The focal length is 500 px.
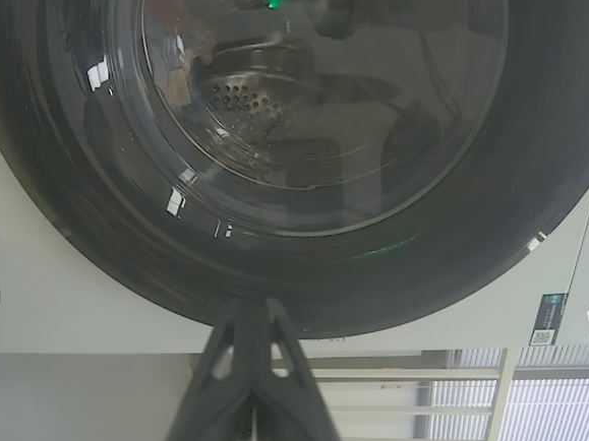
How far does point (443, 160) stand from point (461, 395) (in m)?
1.610

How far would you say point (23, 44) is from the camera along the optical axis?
354mm

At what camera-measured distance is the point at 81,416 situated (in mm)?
896

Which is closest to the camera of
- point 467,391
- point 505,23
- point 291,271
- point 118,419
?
point 505,23

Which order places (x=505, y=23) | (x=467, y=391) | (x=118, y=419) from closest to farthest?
(x=505, y=23) → (x=118, y=419) → (x=467, y=391)

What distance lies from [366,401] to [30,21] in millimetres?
1785

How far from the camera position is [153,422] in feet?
4.065

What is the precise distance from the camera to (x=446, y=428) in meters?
1.872

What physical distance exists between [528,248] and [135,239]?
1.068 feet

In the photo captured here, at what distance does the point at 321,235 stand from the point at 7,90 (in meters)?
0.274

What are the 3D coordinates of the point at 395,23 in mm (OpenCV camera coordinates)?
(78, -151, 399)

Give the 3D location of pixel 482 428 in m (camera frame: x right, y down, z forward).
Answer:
(0.709, 0.784, 1.835)

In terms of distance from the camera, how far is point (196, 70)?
1.391 feet

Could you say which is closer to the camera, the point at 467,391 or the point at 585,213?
the point at 585,213

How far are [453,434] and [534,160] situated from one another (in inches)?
70.28

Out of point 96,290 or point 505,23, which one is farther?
point 96,290

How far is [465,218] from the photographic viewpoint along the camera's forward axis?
0.414m

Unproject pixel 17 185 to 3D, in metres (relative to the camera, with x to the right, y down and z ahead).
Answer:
(-0.251, -0.032, 0.441)

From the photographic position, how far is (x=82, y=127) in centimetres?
39.1

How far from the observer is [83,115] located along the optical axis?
388 millimetres

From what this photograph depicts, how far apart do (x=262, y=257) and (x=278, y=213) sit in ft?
0.143

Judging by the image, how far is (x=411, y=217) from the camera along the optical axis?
1.395 feet
